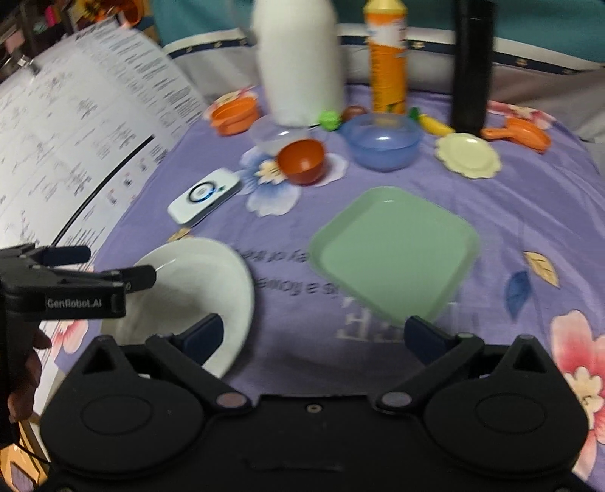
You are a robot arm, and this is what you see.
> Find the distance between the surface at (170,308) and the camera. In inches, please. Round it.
11 in, roughly.
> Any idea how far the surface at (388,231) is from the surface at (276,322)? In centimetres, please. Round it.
Best guess: 15 cm.
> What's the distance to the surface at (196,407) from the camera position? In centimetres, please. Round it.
Roughly 5 cm from the viewpoint.
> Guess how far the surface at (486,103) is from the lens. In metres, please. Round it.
0.33 m, roughly.
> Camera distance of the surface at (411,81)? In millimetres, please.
440 mm.
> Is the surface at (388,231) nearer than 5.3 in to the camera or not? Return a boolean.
False
